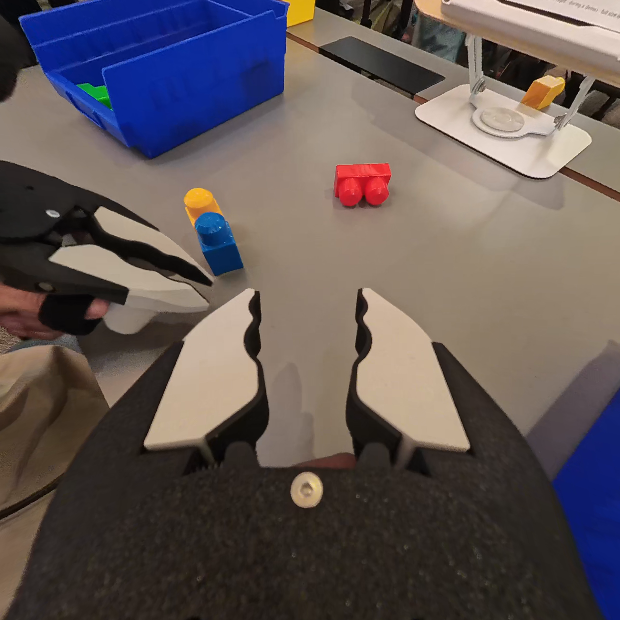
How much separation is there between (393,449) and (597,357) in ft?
0.951

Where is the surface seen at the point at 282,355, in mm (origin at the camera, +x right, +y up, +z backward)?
(-24, -41, -232)

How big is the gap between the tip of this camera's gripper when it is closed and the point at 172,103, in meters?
0.366

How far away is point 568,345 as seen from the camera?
0.238 meters

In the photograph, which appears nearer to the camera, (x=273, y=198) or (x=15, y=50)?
(x=15, y=50)

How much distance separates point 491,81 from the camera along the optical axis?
0.482 meters

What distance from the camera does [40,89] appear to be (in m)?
0.452

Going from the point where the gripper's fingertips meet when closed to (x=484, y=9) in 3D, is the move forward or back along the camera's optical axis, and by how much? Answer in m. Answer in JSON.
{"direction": "forward", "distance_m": 0.129}

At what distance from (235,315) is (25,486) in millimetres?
267

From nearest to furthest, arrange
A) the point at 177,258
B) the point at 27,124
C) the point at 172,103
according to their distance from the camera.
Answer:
the point at 177,258 → the point at 172,103 → the point at 27,124

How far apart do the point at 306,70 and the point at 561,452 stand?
0.668 meters

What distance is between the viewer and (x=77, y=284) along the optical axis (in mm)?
147

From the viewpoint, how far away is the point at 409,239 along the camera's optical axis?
29.8cm

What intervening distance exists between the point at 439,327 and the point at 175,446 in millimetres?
242

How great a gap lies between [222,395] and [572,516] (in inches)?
8.36

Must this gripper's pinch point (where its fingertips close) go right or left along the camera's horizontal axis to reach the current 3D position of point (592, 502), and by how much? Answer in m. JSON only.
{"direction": "right", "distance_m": 0.157}

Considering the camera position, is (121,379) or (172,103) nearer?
(121,379)

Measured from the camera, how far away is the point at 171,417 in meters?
0.066

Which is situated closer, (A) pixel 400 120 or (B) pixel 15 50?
(B) pixel 15 50

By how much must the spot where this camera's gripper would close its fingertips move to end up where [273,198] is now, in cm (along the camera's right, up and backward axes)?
(-4.6, 13.1, -18.5)

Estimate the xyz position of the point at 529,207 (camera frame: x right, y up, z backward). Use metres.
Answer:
(0.273, 0.128, -0.324)

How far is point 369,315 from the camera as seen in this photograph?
0.104 m

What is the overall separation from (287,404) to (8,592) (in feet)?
0.719

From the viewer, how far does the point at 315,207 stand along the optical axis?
12.68 inches

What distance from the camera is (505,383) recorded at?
0.222 metres

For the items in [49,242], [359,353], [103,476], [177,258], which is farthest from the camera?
[177,258]

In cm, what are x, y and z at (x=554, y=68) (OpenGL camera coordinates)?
(186.8, 184.6, -198.9)
